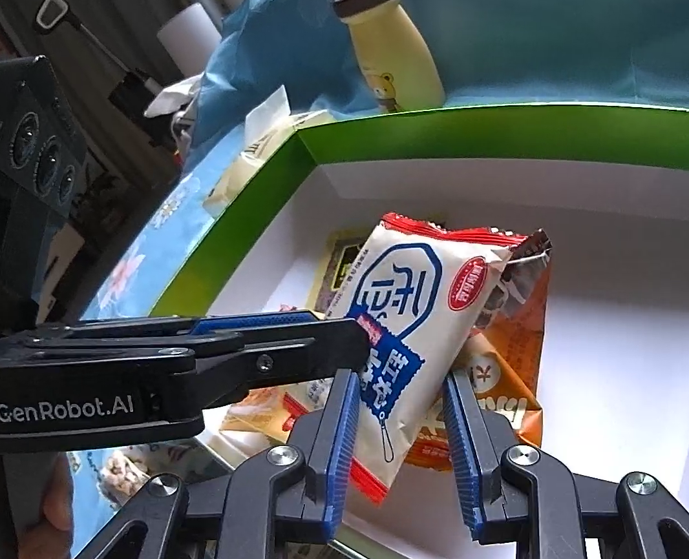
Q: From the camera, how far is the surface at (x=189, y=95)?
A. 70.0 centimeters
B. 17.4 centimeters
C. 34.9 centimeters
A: A
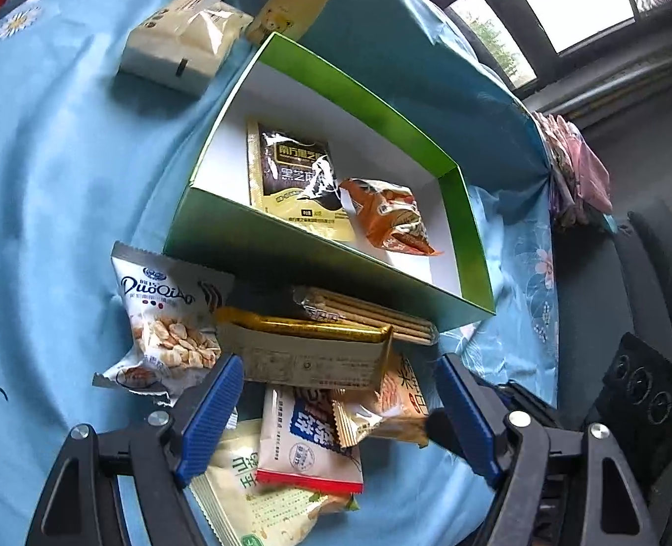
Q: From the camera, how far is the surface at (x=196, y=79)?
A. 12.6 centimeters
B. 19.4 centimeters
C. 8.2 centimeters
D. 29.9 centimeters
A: B
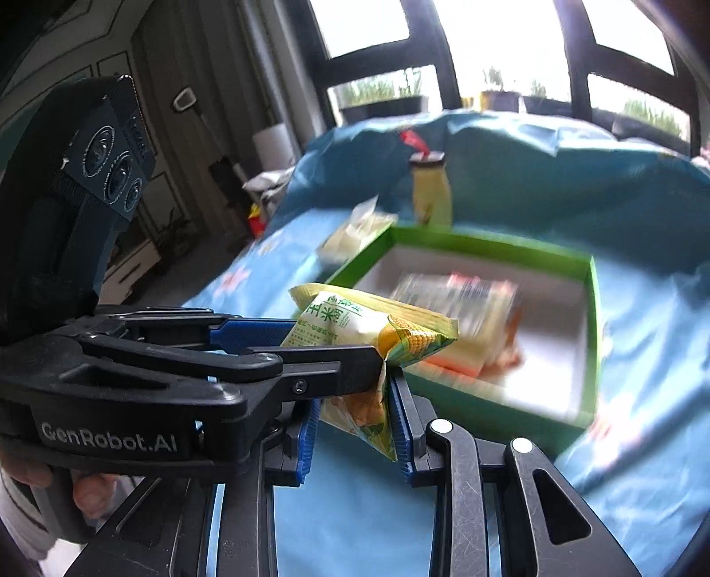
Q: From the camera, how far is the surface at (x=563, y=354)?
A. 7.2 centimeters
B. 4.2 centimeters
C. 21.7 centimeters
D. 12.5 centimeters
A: C
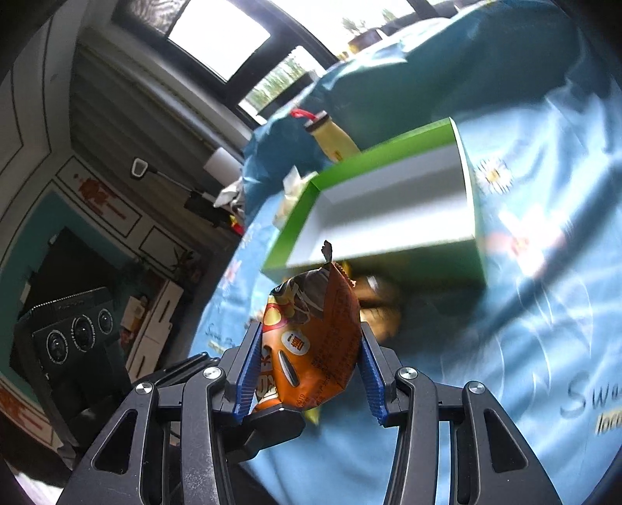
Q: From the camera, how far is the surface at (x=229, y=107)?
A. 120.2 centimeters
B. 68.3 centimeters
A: A
